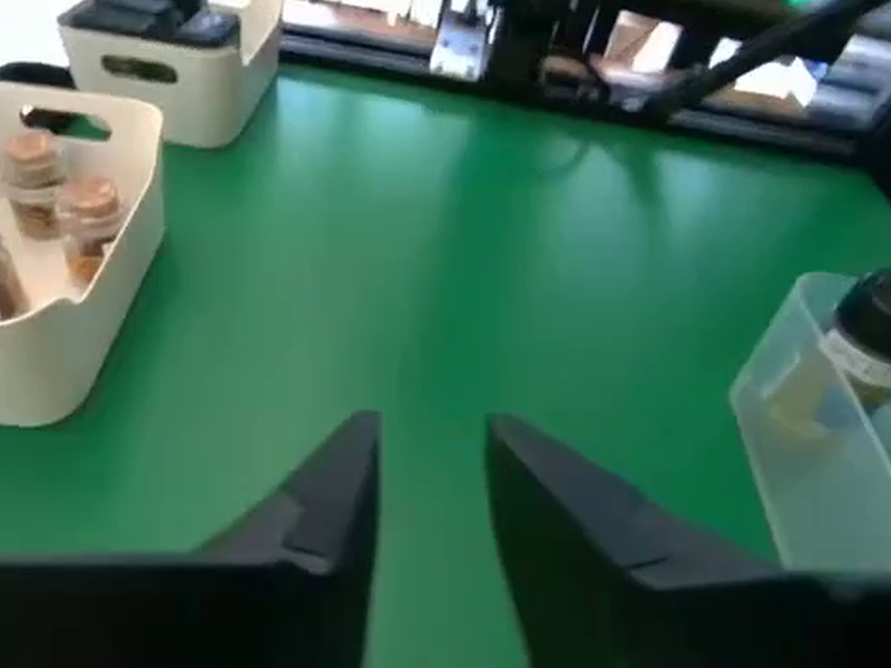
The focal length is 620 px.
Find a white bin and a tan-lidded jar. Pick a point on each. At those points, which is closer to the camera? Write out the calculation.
White bin: pixel (14, 379), depth ~ 27.8 cm
Tan-lidded jar: pixel (90, 212), depth ~ 33.5 cm
Depths: 27.8 < 33.5
Closer to the camera: white bin
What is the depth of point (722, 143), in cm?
60.5
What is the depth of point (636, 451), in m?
0.339
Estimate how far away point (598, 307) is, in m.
0.418
